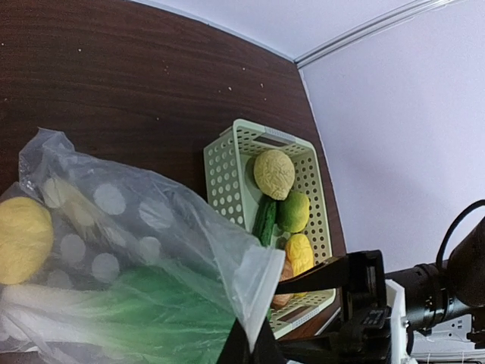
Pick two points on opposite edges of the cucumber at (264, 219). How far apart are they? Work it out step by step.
Real size: about 3.2 cm
Endpoints: (256, 218), (274, 222)
Size in pixels = sqrt((274 - 256)^2 + (222 - 218)^2) = 18 px
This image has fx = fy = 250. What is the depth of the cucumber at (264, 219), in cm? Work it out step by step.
Distance from the camera = focal length * real size / size in pixels = 250 * 3.2 / 18 = 44.4 cm
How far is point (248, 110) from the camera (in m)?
0.487
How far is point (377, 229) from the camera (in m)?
0.659
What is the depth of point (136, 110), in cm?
31.1
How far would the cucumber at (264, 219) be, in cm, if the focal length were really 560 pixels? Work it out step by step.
Distance from the camera = focal length * real size / size in pixels = 560 * 3.2 / 18 = 99.6 cm
